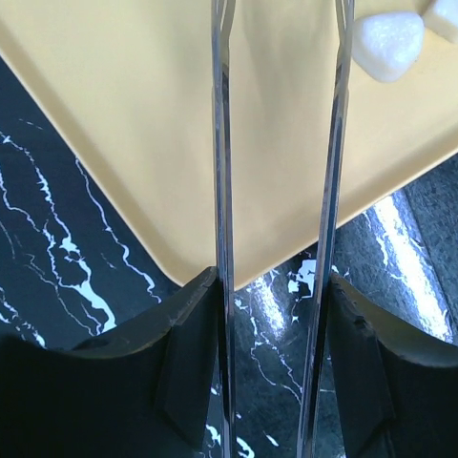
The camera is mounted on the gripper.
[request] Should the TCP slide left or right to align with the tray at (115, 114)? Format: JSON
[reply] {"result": "left"}
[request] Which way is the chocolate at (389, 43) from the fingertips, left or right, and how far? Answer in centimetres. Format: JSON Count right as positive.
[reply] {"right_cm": 5}
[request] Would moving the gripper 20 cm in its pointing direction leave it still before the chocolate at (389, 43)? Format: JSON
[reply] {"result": false}
